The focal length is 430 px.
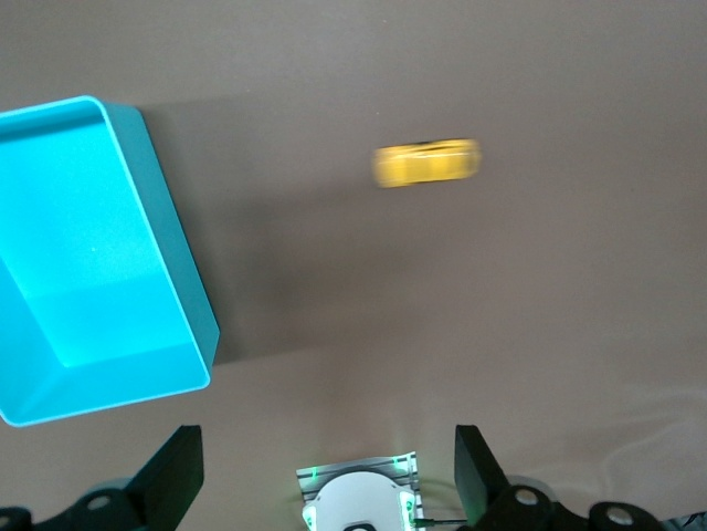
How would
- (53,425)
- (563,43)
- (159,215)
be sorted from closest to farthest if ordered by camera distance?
1. (159,215)
2. (563,43)
3. (53,425)

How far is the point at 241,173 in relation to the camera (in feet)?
1.65

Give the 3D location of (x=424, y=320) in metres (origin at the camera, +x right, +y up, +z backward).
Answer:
(0.095, -0.070, -0.601)

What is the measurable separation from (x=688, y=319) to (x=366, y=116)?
568 millimetres

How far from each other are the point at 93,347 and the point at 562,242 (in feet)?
2.13

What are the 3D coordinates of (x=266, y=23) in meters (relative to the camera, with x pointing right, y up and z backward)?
(-0.095, 0.258, -0.446)

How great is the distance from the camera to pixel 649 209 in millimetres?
563

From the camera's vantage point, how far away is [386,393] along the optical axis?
2.118 ft

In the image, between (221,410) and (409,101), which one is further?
(221,410)

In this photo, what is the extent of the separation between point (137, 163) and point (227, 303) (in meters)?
0.22

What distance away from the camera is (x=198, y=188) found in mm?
506

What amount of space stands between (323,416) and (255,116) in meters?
0.44

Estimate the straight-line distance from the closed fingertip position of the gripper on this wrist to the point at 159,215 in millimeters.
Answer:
361

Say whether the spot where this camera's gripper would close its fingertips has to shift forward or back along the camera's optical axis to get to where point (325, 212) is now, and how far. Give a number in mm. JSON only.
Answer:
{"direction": "forward", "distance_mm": 366}

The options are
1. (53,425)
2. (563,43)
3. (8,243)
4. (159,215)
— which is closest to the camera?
(159,215)

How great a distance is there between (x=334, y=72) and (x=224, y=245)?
0.794 ft

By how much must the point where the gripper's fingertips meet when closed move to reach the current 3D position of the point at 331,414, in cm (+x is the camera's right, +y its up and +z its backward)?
(-2.8, -15.8, -48.9)

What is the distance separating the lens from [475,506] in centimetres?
12.1

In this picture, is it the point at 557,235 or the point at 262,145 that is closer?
the point at 262,145

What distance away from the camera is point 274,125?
486 millimetres

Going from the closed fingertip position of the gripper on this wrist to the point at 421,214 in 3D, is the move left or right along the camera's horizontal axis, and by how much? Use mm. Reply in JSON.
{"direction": "right", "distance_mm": 92}

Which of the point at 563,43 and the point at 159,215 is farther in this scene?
the point at 563,43

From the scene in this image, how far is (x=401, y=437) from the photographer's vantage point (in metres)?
0.68

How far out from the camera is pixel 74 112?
41.0cm

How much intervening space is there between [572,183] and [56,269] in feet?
2.15

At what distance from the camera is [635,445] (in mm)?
734

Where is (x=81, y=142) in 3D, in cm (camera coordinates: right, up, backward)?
(-30.8, 14.3, -47.4)
